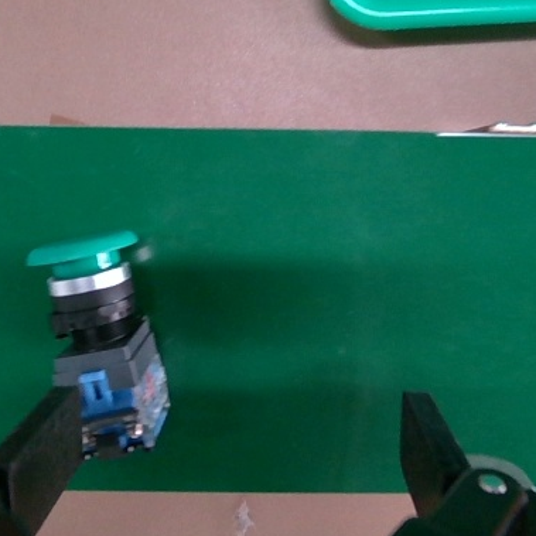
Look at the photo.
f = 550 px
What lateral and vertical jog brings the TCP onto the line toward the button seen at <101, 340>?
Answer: Left: 5.2 centimetres; up: 1.0 centimetres
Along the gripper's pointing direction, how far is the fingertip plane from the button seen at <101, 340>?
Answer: Approx. 2.8 centimetres
